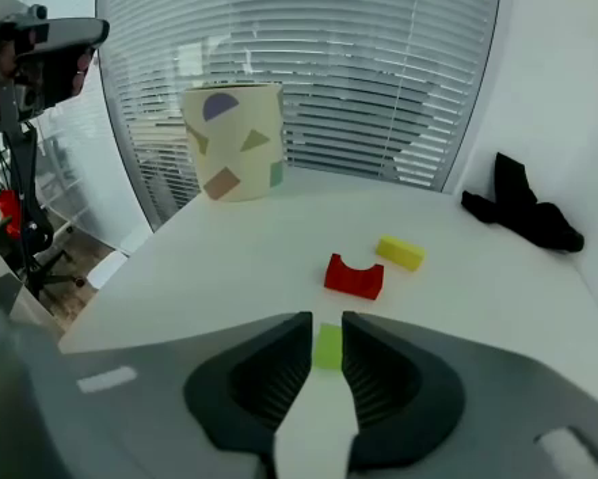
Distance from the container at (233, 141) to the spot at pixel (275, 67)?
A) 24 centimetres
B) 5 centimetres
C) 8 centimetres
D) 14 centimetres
A)
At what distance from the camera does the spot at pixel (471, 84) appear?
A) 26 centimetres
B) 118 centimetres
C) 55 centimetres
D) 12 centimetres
A)
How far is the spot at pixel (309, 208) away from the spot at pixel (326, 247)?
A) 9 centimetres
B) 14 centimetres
A)
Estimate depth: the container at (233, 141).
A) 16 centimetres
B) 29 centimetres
B)
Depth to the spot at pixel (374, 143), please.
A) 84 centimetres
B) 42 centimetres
B)
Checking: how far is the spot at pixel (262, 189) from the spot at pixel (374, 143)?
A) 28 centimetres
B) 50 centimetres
A)
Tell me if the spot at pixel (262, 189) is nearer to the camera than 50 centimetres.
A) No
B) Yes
B)
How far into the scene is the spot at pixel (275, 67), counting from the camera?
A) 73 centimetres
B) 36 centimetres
B)
